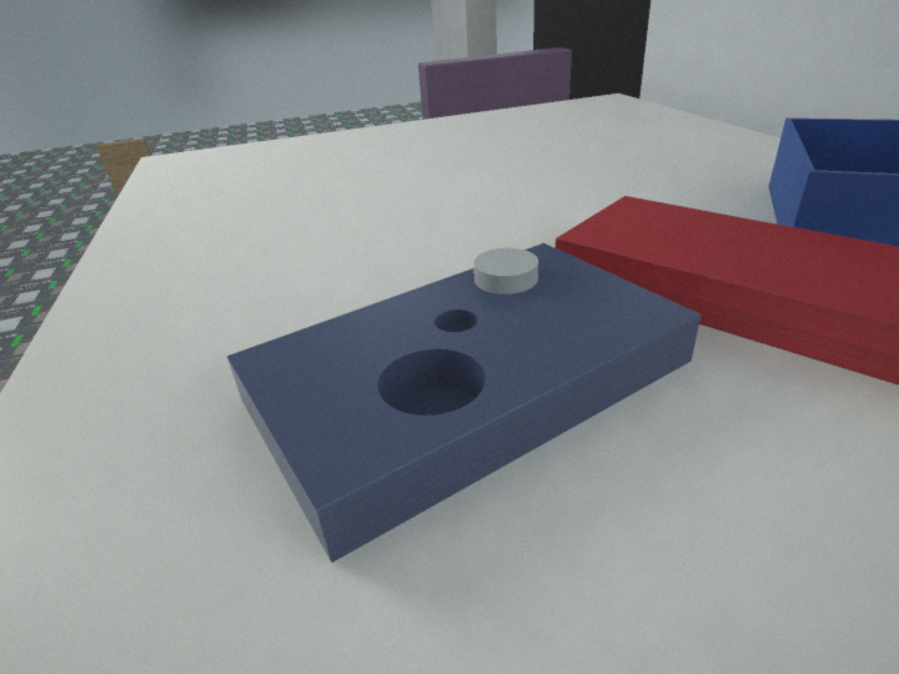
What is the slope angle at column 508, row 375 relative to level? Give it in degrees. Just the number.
0
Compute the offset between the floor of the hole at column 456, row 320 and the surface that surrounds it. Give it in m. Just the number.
0.009
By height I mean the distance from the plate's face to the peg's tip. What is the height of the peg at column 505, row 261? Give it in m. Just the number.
0.011
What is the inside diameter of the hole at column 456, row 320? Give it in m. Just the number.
0.022
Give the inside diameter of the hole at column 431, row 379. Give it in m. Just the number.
0.047
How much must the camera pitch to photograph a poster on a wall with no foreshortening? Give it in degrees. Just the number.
33
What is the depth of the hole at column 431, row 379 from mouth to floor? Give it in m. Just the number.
0.022
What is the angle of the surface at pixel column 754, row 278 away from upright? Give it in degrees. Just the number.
90
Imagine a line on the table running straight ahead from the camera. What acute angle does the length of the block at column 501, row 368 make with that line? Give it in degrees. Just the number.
59
